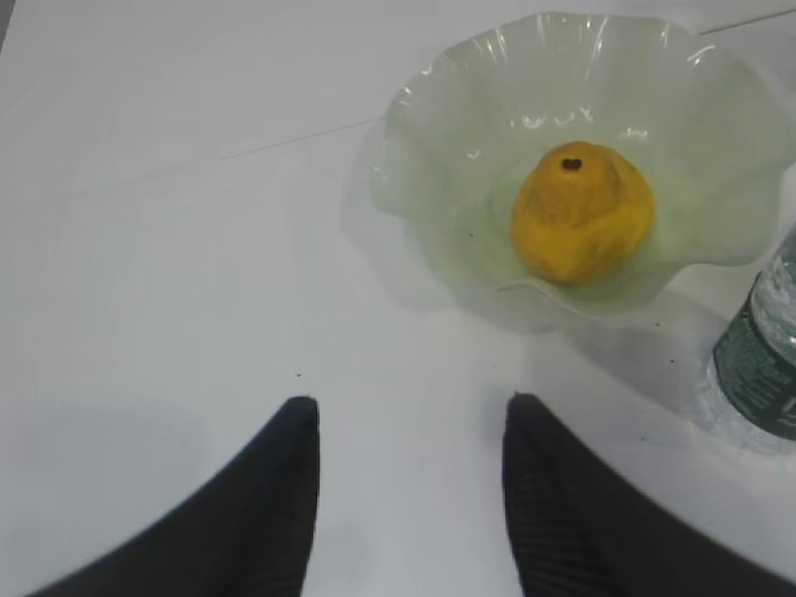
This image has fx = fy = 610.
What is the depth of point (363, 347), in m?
0.347
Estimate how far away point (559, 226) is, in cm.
30.3
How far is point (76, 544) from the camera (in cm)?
31.1
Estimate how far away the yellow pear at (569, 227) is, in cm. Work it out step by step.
True size ≈ 7.2 cm
Edge pixels: (535, 271), (624, 159)
Size in pixels = √((624 − 535)² + (271 − 159)²) = 143 px
Depth = focal length × true size / size in pixels = 610 × 7.2 / 143 = 30.7 cm
